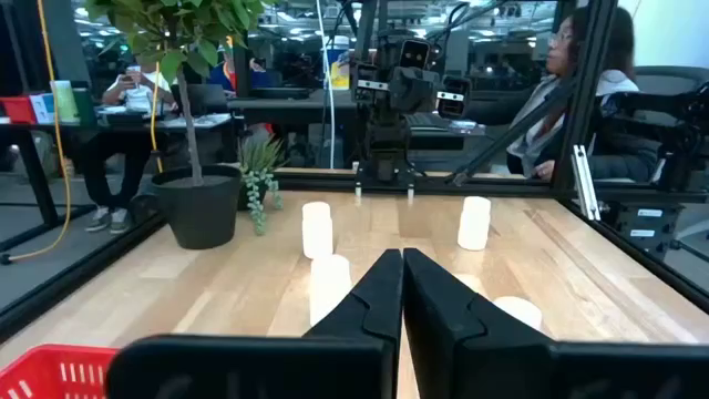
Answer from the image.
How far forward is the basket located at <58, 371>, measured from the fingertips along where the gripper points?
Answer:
Looks like 3.8 inches.
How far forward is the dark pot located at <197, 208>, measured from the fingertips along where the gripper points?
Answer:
Looks like 13.4 inches.
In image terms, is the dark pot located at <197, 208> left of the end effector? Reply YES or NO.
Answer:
YES
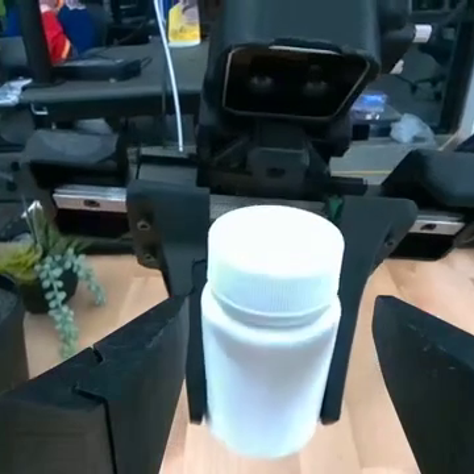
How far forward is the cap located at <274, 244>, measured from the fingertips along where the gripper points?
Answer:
Looks like 0.2 inches.
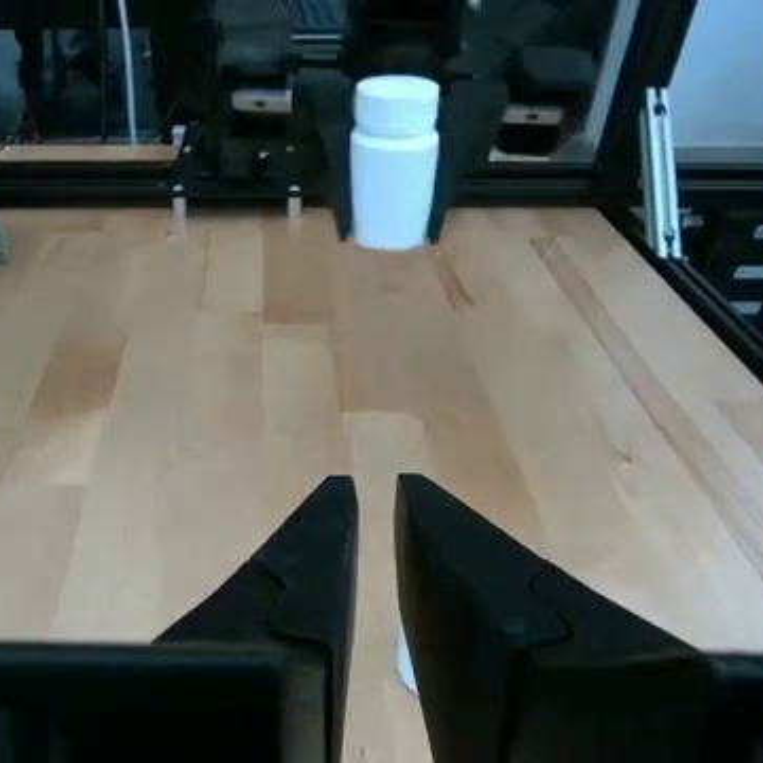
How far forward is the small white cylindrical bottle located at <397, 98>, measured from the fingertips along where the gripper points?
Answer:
Looks like 8.4 inches.
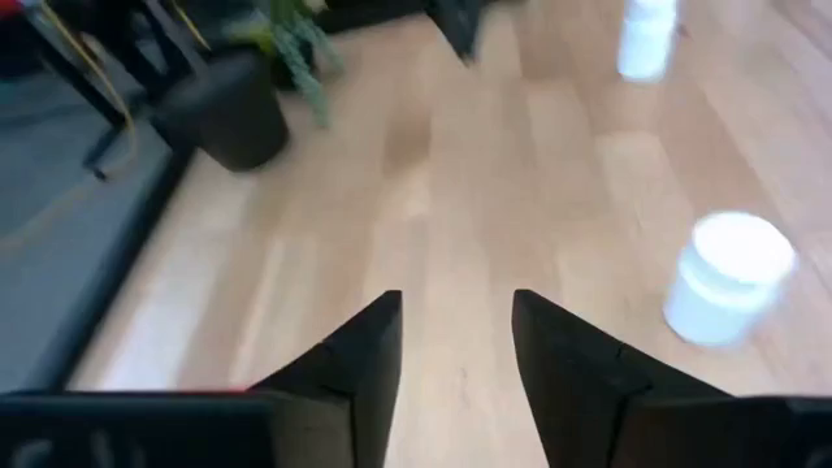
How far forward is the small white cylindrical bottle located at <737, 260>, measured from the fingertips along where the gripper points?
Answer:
Looks like 2.8 inches.
